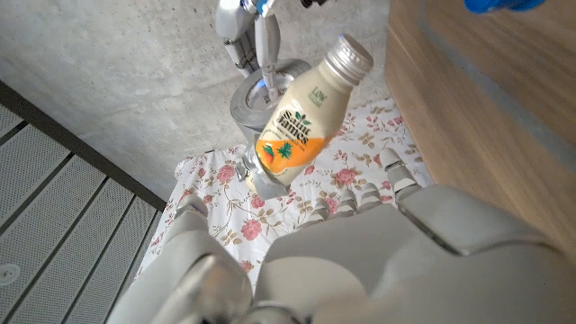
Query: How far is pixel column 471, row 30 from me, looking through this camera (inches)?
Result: 11.7 inches.
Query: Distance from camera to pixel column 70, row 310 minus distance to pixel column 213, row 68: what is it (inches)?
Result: 7.7 inches.
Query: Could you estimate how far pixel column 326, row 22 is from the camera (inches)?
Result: 25.4 inches.
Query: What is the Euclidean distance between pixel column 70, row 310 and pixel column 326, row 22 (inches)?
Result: 63.5 inches.
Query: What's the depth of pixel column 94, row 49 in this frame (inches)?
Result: 29.4 inches.
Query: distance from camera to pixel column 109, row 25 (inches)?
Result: 27.0 inches.
